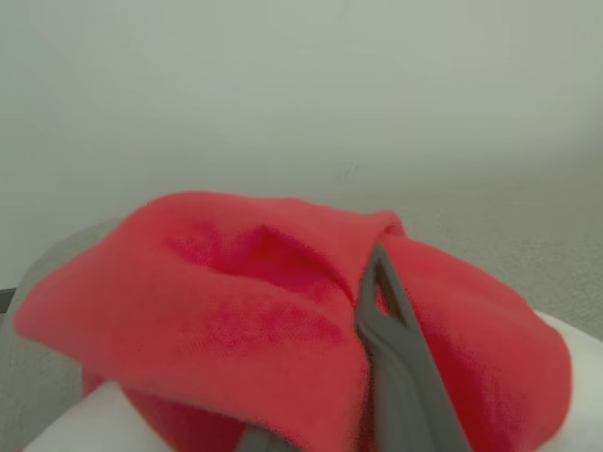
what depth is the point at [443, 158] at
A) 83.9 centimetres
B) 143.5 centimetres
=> A) 83.9 centimetres
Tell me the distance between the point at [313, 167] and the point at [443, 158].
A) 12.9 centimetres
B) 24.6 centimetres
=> B) 24.6 centimetres
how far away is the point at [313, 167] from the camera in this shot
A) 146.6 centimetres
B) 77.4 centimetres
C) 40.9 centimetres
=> B) 77.4 centimetres
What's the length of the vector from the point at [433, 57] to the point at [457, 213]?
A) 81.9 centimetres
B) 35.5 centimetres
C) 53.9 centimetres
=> B) 35.5 centimetres
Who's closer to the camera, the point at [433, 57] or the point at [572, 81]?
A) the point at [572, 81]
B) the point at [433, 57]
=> B) the point at [433, 57]
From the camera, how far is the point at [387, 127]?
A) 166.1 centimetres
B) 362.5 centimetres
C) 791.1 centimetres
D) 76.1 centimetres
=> D) 76.1 centimetres
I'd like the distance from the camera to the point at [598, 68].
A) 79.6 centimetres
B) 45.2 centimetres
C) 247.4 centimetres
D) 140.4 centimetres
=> A) 79.6 centimetres
